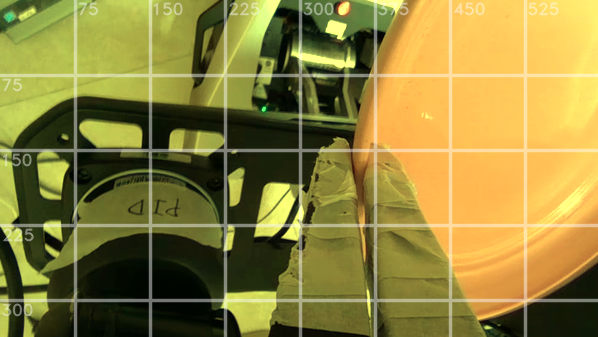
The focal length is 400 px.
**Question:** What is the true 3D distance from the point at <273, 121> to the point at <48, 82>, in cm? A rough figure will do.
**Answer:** 102 cm

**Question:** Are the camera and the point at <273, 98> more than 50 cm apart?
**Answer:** yes

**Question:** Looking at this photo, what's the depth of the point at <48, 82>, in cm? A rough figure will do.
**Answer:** 106 cm

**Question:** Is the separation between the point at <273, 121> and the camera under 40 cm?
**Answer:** yes

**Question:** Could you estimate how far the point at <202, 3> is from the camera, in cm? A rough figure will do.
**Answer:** 103 cm

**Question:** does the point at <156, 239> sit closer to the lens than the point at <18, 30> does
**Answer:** yes

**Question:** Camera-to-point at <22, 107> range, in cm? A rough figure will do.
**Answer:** 108 cm

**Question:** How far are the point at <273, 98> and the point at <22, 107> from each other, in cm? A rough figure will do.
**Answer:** 67 cm

